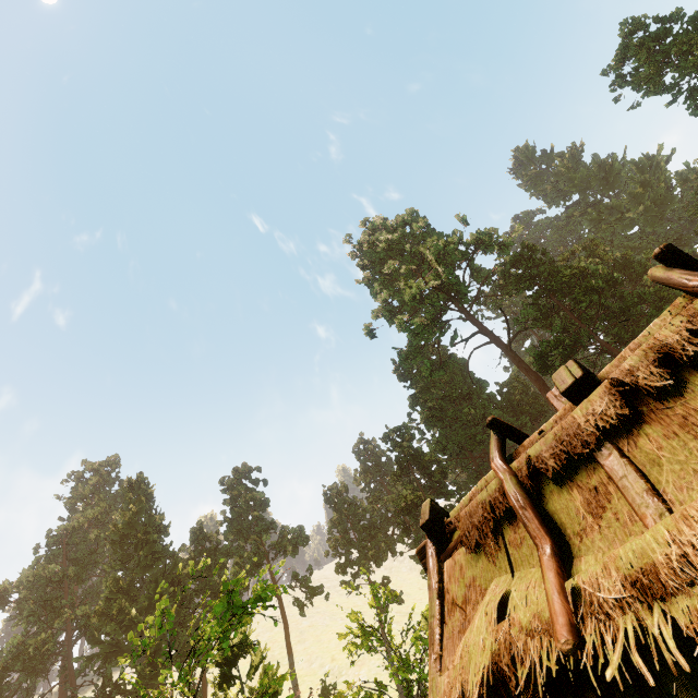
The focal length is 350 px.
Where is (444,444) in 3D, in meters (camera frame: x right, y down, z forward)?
(12.16, 12.16, 44.47)

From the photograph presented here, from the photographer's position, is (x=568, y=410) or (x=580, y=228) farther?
(x=580, y=228)

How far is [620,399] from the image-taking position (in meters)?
2.48

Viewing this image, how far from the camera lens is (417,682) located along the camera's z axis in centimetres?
1966

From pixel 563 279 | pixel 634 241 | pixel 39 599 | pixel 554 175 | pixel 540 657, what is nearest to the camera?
pixel 540 657

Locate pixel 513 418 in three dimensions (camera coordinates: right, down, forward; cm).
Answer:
(1956, 825, 4159)

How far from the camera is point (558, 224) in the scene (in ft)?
219

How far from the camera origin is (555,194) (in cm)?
6912

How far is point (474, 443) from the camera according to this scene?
40.9 m

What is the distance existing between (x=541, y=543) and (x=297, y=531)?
47255 millimetres

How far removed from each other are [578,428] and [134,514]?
5214 centimetres

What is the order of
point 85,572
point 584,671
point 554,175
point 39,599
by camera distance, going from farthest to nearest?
point 554,175 → point 85,572 → point 39,599 → point 584,671

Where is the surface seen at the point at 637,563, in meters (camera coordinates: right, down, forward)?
(1.46, 1.08, 1.76)

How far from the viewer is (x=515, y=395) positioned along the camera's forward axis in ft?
142

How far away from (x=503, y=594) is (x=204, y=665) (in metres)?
15.1

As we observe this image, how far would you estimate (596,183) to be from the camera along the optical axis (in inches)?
2525

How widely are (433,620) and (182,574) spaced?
156ft

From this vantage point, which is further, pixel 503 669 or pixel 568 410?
pixel 568 410

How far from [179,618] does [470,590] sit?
47.5 meters

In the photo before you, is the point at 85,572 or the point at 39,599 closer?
the point at 39,599

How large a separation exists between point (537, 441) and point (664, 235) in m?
73.7

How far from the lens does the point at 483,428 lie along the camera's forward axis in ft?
144

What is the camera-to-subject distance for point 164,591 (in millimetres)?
37062
